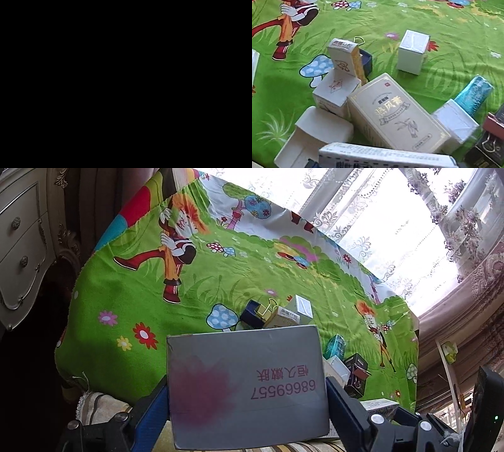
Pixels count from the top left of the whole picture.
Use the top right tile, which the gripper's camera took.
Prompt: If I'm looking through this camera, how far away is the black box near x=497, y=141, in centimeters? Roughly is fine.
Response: 20 centimeters.

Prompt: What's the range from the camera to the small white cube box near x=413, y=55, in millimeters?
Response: Depth: 266 millimeters.

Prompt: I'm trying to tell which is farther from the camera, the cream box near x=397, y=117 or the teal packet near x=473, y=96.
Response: Probably the teal packet.

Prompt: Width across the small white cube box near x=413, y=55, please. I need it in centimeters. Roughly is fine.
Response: Probably around 4 centimeters.

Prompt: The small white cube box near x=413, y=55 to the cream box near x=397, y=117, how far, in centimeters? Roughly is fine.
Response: Just about 11 centimeters.

